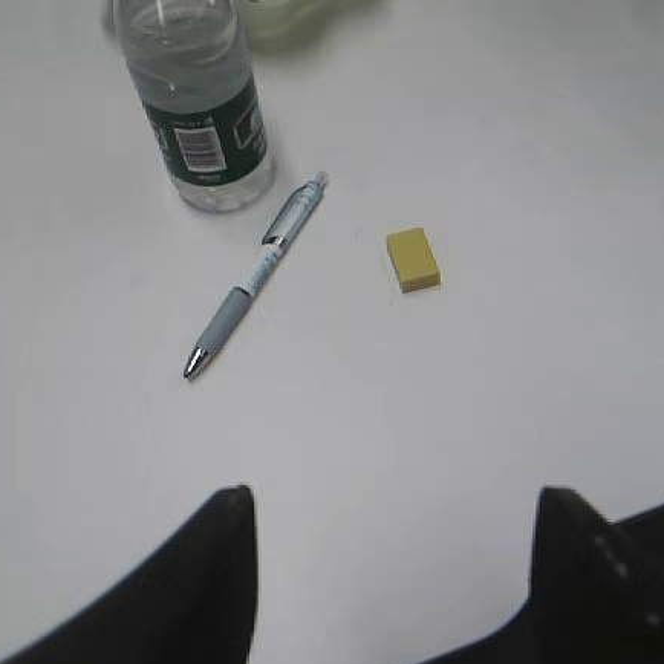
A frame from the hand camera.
Suppose the eraser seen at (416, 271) is to be moved into the bottle seen at (185, 52)'s column of the photo. Is the needed shift toward the right?
1) yes
2) no
2)
To tow the bottle seen at (185, 52) over to the eraser, which way should the robot drag it, left or right?
1) right
2) left
1)
